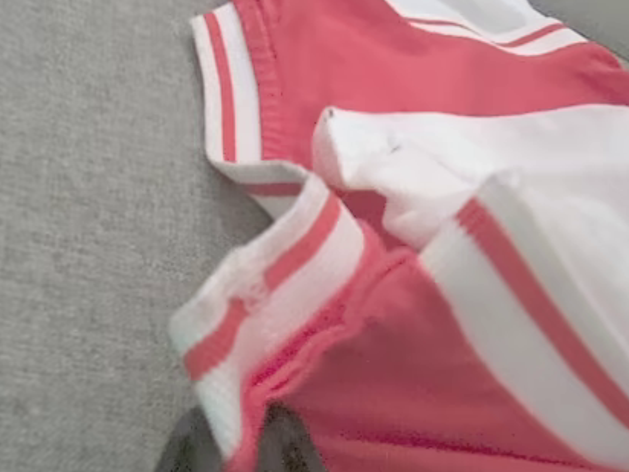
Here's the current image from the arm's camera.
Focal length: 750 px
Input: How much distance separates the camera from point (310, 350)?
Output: 10.6 cm
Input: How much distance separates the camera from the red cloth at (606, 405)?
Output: 12.8 cm
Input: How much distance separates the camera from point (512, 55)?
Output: 29.4 cm
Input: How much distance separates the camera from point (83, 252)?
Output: 14.0 cm
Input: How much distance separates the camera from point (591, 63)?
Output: 31.4 cm
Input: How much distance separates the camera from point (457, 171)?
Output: 17.4 cm
